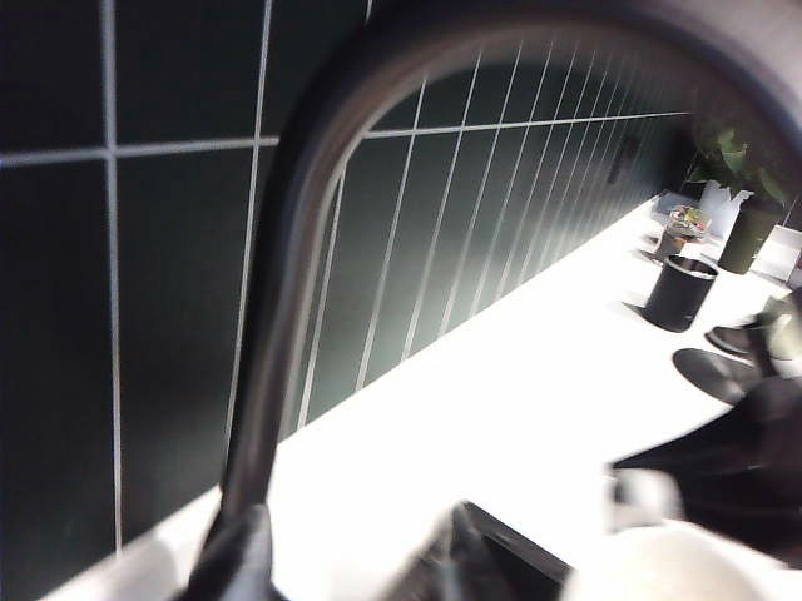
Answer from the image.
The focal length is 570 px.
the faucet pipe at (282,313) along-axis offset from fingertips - 125 mm.
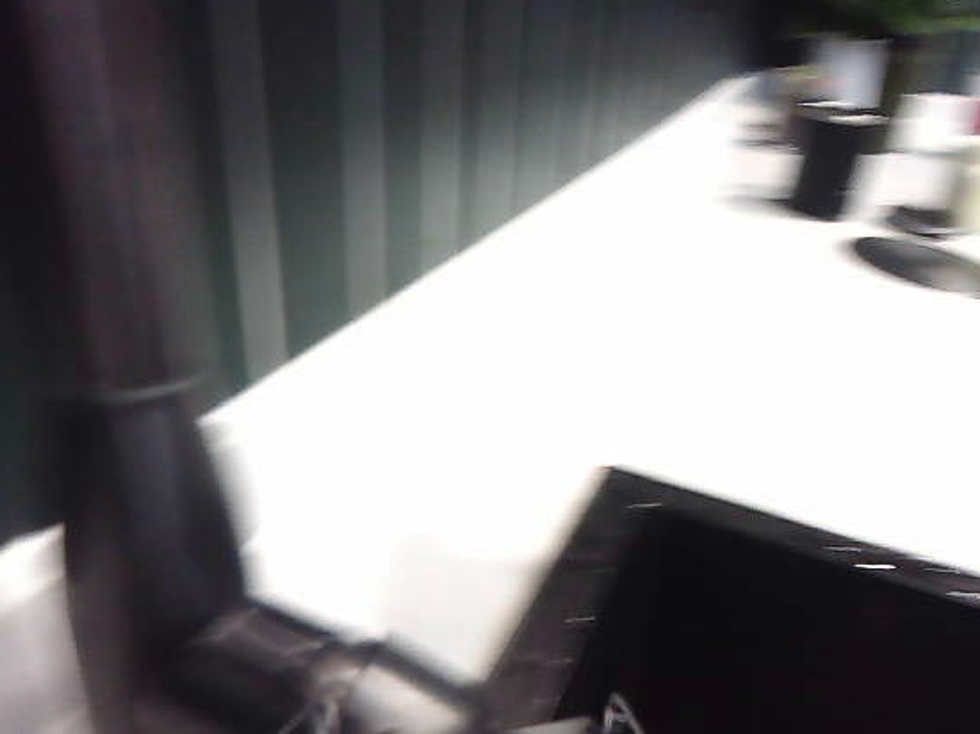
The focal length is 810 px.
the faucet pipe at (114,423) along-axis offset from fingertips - 57 mm.
